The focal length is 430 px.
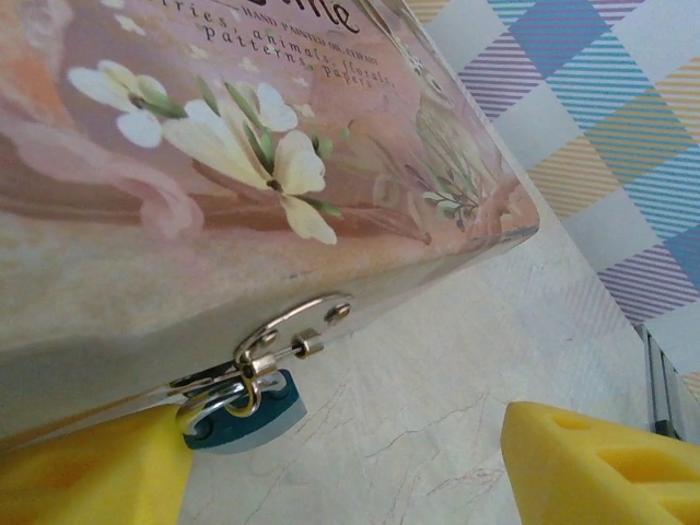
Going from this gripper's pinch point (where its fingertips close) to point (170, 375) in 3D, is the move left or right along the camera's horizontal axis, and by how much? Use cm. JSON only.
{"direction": "left", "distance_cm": 2.8}

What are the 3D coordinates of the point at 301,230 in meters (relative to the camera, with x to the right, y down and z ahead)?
(-0.007, -0.005, 0.069)

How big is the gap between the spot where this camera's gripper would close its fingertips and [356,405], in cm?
7.5

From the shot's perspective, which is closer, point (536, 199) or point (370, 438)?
point (370, 438)

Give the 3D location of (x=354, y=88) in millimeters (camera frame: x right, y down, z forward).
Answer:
(3, -44, 108)

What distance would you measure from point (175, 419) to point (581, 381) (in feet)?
1.098

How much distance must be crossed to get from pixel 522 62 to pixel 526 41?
0.027 metres

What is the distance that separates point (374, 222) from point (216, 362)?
0.039m

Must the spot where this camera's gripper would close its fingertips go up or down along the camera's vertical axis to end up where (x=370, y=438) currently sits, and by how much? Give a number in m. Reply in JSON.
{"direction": "down", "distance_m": 0.031}

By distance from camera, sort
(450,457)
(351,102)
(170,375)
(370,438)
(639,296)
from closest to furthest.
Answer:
(170,375), (351,102), (370,438), (450,457), (639,296)

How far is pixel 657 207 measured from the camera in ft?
1.784

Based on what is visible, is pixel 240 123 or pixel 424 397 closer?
pixel 240 123

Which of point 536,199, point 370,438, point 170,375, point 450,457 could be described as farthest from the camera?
point 536,199

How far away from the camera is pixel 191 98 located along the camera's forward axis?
68mm

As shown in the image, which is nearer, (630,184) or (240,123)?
(240,123)

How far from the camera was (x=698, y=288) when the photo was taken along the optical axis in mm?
542

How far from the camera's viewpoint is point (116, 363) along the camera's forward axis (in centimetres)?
5.2

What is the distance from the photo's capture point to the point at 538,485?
78 mm

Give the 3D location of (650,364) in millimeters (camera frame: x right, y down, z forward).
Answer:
(362, 119, 502)

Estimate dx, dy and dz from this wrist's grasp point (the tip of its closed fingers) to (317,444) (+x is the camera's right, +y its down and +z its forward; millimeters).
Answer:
(-10, 26, 52)

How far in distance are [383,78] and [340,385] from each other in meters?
0.109

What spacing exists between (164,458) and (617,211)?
2.100 feet

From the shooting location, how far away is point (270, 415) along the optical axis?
0.092m

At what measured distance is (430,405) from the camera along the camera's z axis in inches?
7.66

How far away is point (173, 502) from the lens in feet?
0.277

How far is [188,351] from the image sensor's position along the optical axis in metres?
0.061

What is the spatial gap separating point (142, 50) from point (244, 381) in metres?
0.058
